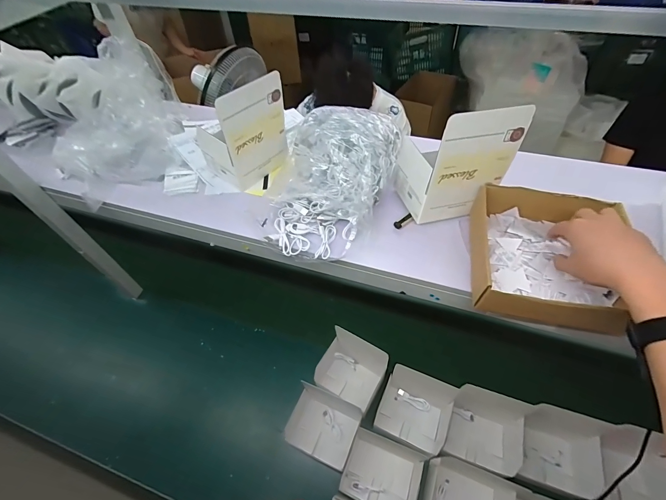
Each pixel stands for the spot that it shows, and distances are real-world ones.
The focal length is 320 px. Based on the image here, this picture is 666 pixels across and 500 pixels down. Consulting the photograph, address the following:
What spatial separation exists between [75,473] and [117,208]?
728 mm

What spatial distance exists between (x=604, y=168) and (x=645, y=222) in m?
0.130

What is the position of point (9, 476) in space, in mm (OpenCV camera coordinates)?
(-852, 596, 837)

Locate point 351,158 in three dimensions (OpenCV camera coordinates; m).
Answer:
(0.032, -0.160, 0.557)

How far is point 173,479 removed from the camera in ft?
2.986

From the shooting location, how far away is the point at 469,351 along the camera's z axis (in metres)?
0.750

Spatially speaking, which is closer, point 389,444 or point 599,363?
point 599,363

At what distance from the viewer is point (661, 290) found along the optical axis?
1.086 feet

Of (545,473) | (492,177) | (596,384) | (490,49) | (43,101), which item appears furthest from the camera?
(490,49)

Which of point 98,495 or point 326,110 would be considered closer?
point 326,110

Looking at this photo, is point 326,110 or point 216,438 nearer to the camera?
point 326,110

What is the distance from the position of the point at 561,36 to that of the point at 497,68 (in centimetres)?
55.3

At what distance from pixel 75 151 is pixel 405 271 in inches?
28.22

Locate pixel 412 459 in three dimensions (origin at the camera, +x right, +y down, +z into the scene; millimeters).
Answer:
(184, 486, 737)

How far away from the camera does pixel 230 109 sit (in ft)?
1.755

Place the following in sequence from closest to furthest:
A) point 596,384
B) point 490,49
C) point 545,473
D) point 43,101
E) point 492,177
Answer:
point 492,177
point 596,384
point 545,473
point 43,101
point 490,49

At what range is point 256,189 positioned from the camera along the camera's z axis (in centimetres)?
69.3

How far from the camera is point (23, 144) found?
2.718 ft

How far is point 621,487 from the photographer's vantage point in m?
0.674

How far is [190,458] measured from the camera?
93.9 centimetres

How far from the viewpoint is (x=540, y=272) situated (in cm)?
48.8

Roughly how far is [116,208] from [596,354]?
3.407 ft

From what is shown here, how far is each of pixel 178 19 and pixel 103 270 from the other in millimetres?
2004
